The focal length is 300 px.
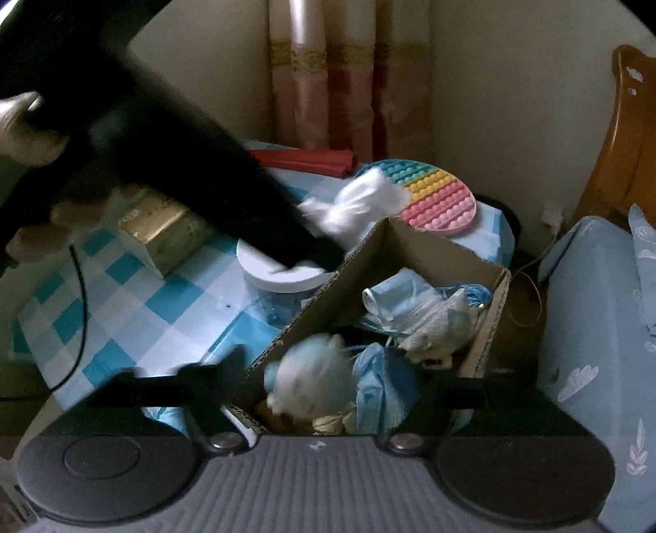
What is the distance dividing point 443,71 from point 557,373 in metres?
0.997

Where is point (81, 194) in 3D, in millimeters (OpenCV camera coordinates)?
(-91, -34, 89)

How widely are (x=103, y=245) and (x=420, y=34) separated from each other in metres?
0.970

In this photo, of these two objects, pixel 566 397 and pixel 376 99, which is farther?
pixel 376 99

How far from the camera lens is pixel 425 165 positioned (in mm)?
492

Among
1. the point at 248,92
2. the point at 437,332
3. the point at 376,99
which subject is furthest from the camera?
the point at 376,99

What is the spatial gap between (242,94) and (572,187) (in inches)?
43.94

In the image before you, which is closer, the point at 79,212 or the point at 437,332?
the point at 79,212

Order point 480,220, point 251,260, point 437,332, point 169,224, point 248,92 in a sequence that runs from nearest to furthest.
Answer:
point 437,332
point 251,260
point 169,224
point 480,220
point 248,92

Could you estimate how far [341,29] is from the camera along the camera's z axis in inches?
18.32

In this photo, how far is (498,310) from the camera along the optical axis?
216 mm

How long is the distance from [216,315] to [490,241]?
0.374 meters

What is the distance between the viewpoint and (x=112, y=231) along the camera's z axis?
0.416m

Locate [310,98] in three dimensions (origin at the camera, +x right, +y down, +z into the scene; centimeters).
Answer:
(-1.5, -36.8, 53.6)

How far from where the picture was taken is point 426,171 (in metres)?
0.481

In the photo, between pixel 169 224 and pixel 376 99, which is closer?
pixel 169 224

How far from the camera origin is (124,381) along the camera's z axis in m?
0.076

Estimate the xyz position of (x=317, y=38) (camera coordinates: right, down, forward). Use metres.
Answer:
(-0.001, -0.457, 0.442)

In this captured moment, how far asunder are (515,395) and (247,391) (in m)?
0.176

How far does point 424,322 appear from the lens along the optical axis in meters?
0.240

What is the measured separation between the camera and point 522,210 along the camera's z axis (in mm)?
983

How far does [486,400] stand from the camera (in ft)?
0.246

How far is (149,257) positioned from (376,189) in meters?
0.268
